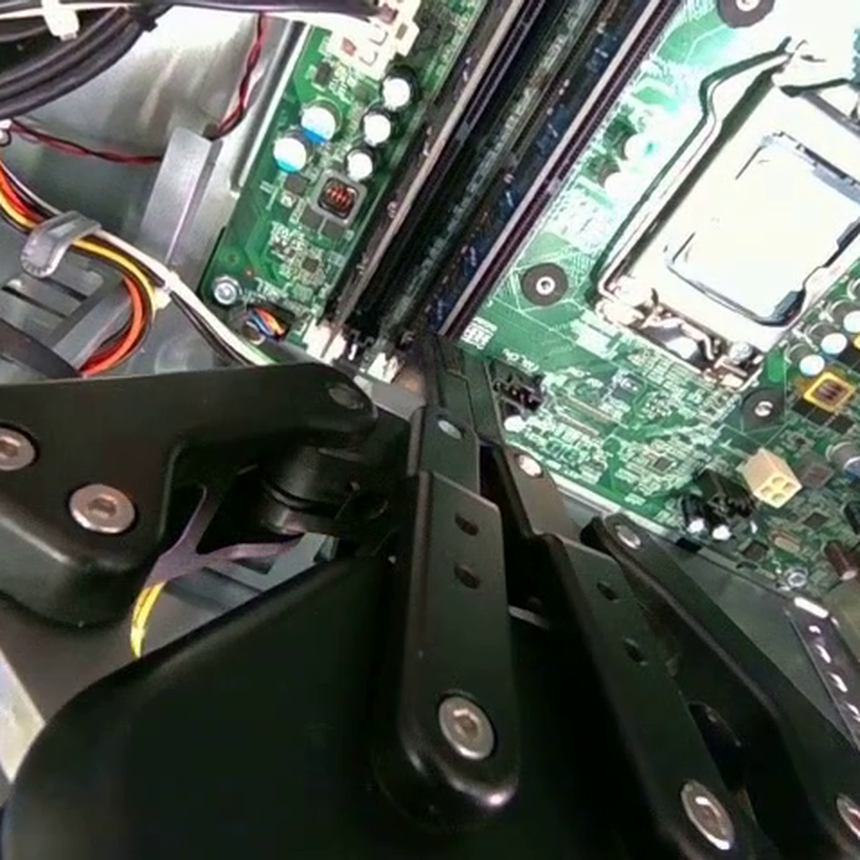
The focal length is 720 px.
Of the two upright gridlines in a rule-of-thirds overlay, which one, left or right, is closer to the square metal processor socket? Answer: right
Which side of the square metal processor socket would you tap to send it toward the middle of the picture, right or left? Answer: right
